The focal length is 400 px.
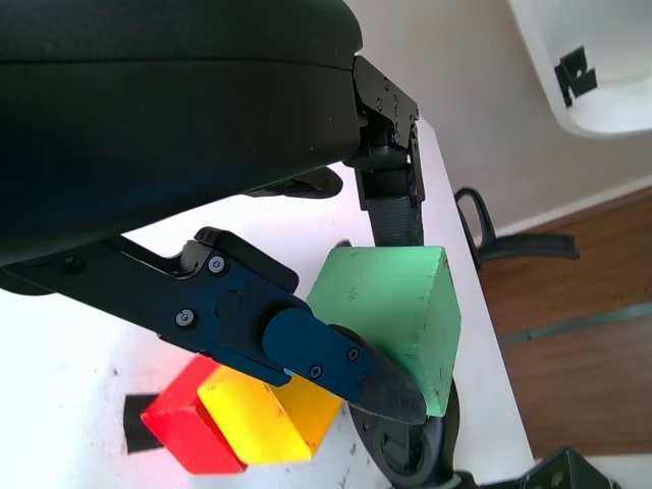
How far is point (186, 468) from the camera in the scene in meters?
0.208

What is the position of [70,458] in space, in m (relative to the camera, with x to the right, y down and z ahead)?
(-0.114, 0.097, 0.177)

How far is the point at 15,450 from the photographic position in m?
0.164

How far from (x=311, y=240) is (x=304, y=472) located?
175mm

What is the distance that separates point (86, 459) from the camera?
0.181 m

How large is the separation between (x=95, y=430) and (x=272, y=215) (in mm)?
186

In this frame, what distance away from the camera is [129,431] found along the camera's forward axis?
0.653 ft

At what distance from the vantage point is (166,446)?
205 mm

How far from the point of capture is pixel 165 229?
0.250 metres

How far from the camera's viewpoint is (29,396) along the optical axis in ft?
0.569

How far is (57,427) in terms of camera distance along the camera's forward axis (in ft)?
0.582

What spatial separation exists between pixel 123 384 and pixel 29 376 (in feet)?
0.138

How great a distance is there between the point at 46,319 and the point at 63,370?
0.025 meters

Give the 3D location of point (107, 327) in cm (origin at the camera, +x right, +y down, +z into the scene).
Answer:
(-11.4, 4.5, 20.7)

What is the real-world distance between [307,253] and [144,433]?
17.8 cm

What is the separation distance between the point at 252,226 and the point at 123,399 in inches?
5.61

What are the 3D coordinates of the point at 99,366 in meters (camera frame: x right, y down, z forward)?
(-0.113, 0.063, 0.199)

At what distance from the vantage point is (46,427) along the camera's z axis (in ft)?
0.572
